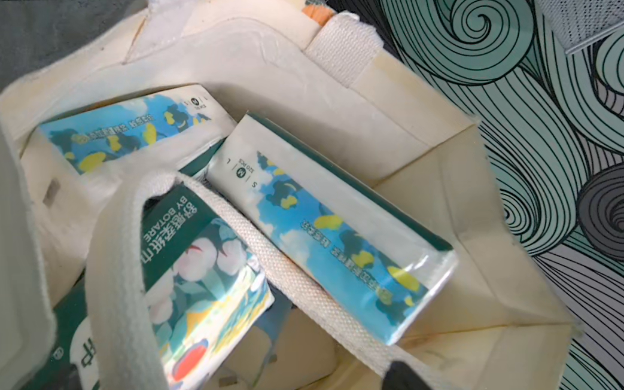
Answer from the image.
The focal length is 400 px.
- the spot at column 252, row 315 further from lens than the spot at column 468, row 204
1: No 2: Yes
- 1: No
- How far off is the spot at column 474, row 299 from whoever took this picture?
1: 2467 millimetres 2: 577 millimetres 3: 1193 millimetres 4: 279 millimetres
- 4: 279 millimetres
- More than 600 millimetres between the camera and the spot at column 309, row 40?
1: No 2: Yes
- 1: No
- Which is further into the scene, the spot at column 477, row 273 or the spot at column 605, row 143?
1: the spot at column 605, row 143 2: the spot at column 477, row 273
- 1: the spot at column 605, row 143
- How far is the spot at column 338, row 131 from me, looking through this camera?
1: 744 millimetres 2: 310 millimetres 3: 480 millimetres
- 2: 310 millimetres
- how far the spot at column 338, row 131 from the spot at column 309, row 40
1: 49 millimetres 2: 99 millimetres 3: 139 millimetres 4: 70 millimetres
- 4: 70 millimetres
